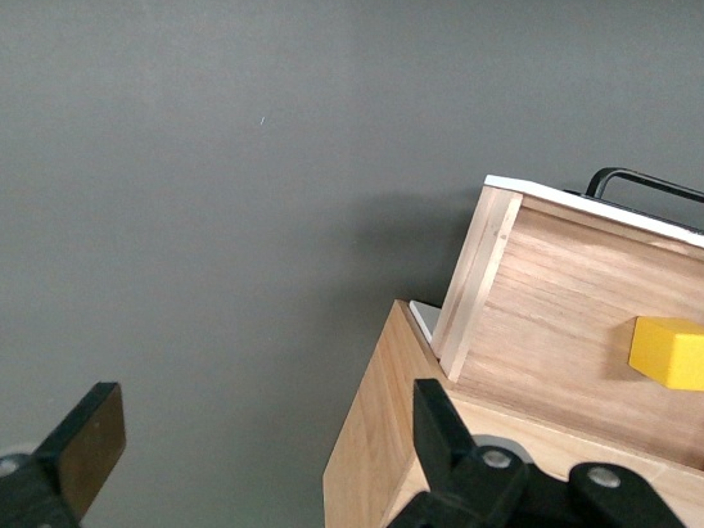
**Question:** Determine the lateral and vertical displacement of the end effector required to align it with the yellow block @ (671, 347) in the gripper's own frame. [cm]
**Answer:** right 32.4 cm, down 6.4 cm

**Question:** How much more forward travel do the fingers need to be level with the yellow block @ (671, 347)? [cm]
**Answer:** 25.1 cm

